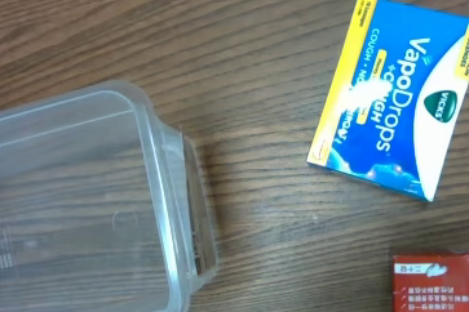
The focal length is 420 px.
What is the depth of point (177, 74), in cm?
31.6
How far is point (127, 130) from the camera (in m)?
0.291
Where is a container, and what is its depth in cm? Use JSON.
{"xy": [32, 218], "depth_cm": 33.5}
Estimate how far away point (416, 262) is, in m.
0.252
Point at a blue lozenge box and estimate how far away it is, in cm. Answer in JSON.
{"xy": [412, 47], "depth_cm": 25.6}
